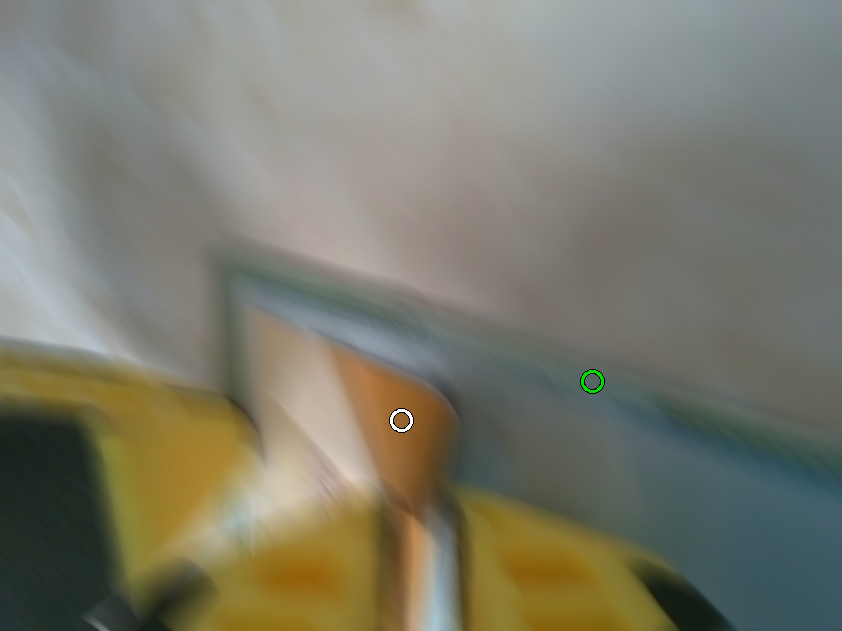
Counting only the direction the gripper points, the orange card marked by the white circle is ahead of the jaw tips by 13 millimetres.
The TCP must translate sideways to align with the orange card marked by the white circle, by 4 millimetres left.
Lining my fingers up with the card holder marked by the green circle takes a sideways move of 25 millimetres right.
